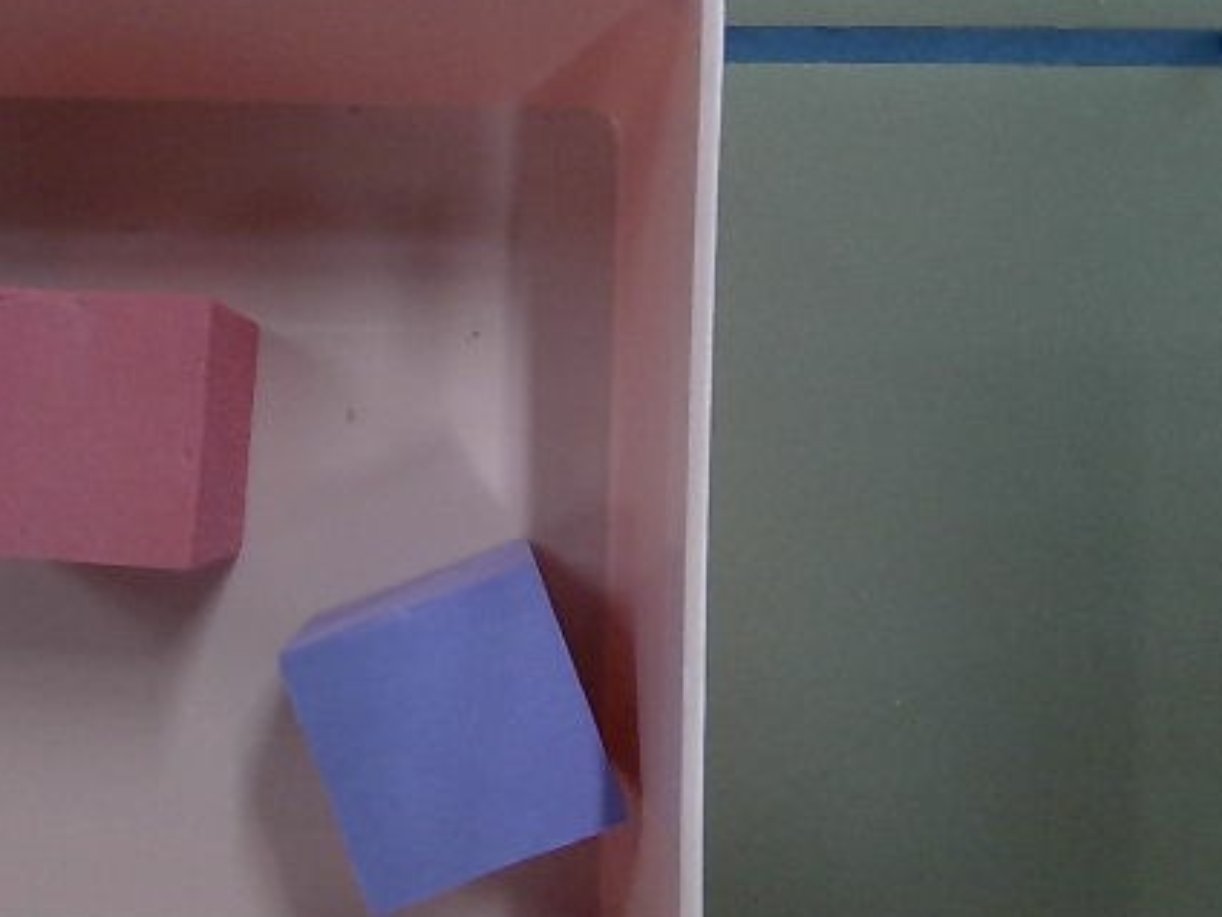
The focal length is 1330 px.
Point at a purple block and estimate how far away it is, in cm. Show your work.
Location: (436, 687)
Edge pixels: (322, 775), (579, 679)
Apparent span = √((579 - 322)² + (775 - 679)²) = 274 px
Physical span ≈ 6.1 cm
Distance = focal length × physical span / apparent span = 1330 × 6.1 / 274 = 29.6 cm
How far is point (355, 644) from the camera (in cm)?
29.7
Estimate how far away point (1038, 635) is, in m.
0.352
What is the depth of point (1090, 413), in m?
0.355
